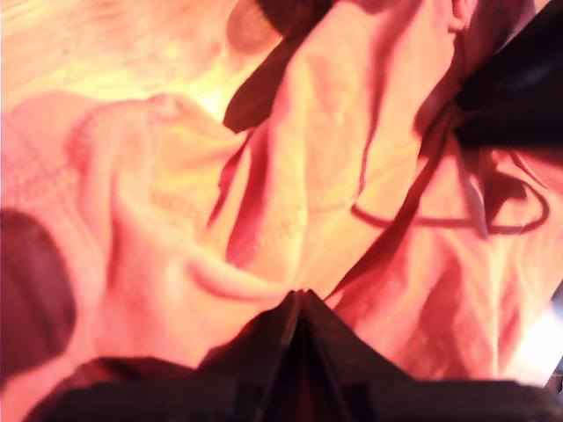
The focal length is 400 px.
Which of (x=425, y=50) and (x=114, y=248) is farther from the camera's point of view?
(x=425, y=50)

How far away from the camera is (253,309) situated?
0.373ft

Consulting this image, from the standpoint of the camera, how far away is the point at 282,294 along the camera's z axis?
0.119m

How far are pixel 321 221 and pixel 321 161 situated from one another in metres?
0.021

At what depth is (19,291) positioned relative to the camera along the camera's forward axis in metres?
0.094

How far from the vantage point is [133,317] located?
100 millimetres

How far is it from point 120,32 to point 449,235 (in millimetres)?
141

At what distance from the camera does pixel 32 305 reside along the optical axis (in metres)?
0.095

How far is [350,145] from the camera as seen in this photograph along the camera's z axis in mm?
141

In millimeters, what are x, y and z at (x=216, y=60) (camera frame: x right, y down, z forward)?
(-26, -55, 137)

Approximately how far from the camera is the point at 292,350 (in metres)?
0.107

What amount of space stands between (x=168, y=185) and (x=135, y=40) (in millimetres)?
49

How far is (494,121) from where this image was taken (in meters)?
0.168

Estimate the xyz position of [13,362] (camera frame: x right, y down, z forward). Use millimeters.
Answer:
(-65, 34, 93)

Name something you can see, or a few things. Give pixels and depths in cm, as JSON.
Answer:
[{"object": "coral-red cloth", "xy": [290, 175], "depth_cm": 12.4}]

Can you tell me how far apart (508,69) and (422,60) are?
41 mm

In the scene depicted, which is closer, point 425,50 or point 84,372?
point 84,372

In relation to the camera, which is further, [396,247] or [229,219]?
[396,247]
